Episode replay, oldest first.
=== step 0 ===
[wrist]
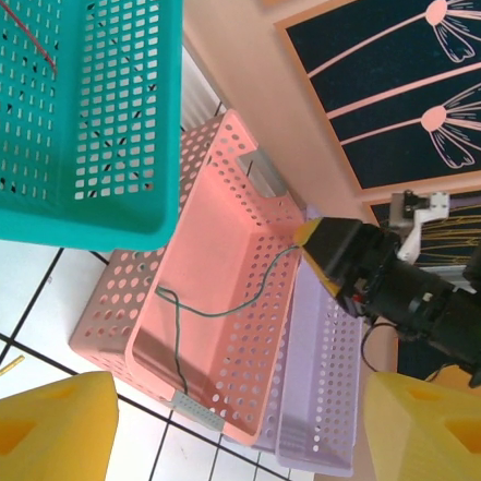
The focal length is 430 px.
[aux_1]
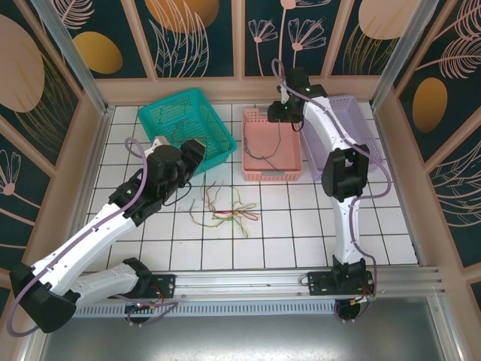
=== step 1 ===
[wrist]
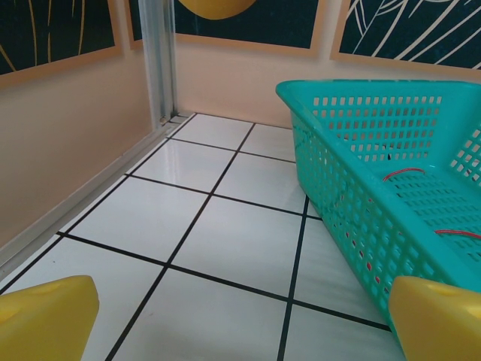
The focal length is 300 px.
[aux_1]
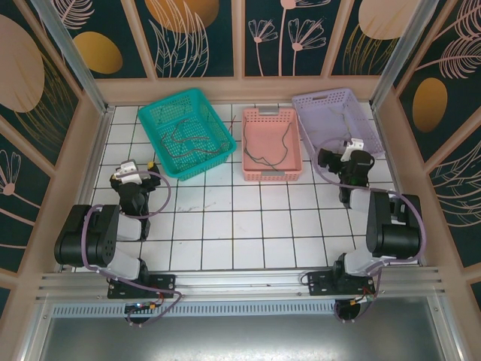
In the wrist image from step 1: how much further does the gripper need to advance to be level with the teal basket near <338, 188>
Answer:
Approx. 0.130m
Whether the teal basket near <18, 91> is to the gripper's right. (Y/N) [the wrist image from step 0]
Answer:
N
